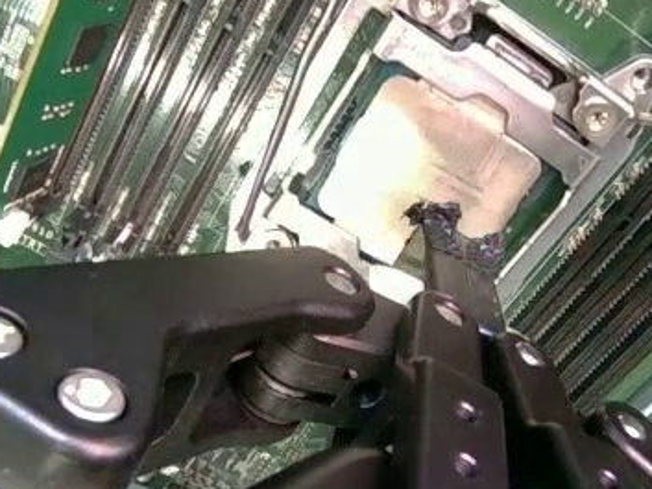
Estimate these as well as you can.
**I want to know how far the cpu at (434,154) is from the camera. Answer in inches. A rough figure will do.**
It's roughly 7 in from the lens.

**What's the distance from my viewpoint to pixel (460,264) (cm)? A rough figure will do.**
Its depth is about 15 cm.

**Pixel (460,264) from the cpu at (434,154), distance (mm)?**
34 mm

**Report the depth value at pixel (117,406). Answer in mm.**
71 mm.

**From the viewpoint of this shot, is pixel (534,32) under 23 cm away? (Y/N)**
Y

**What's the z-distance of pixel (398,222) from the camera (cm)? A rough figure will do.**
Looks like 18 cm.

